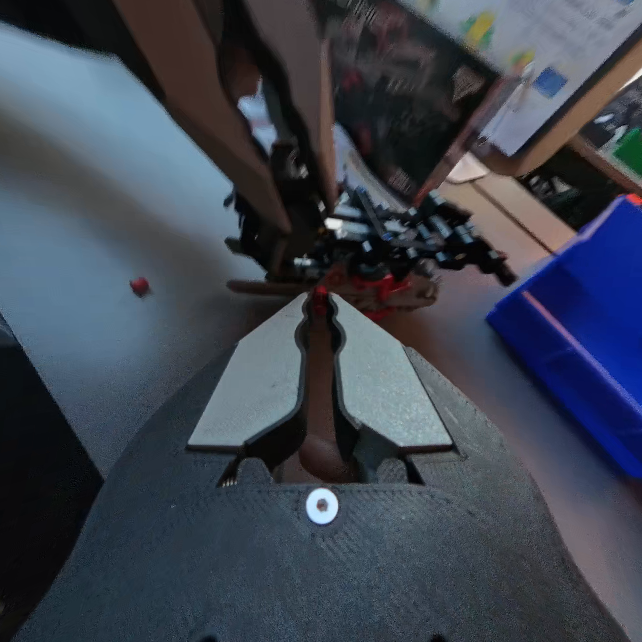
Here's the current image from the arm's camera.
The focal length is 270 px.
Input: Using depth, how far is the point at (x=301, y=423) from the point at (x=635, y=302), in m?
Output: 0.545 metres
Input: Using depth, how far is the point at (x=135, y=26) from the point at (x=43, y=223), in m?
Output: 0.143 metres
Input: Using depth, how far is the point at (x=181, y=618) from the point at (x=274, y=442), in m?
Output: 0.033 metres
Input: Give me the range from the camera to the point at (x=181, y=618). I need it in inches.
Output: 1.5 inches
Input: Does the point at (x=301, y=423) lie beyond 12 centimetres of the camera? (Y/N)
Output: N
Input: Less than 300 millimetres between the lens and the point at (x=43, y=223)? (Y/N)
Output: Y
